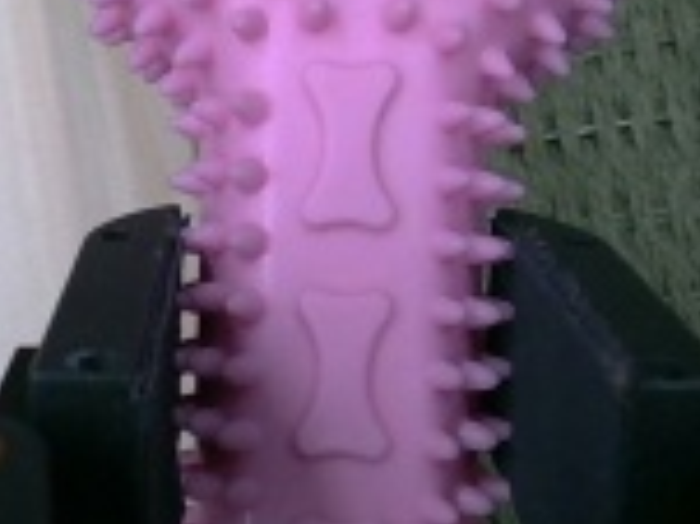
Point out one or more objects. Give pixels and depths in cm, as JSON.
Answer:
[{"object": "pink spiky bone-shaped toy", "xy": [345, 164], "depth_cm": 7.7}]

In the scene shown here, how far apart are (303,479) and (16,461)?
0.022 metres

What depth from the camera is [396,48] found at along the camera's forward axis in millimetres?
78

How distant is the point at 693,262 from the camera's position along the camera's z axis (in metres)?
0.279

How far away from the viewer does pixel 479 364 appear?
0.081 meters

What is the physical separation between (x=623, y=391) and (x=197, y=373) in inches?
1.23

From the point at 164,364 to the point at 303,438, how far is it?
1.2 cm

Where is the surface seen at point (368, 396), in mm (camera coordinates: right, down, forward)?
(1, 10, 77)

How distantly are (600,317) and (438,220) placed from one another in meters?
0.014

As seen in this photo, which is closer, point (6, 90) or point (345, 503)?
point (345, 503)

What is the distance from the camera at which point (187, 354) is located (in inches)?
3.13

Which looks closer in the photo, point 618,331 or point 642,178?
point 618,331

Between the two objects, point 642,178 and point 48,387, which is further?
point 642,178

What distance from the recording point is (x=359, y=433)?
7.7 centimetres

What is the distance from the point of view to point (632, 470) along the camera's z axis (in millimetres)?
72

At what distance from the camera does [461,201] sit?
7.9 centimetres

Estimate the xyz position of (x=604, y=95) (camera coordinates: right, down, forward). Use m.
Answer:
(0.068, -0.046, 0.282)

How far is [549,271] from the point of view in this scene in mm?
84
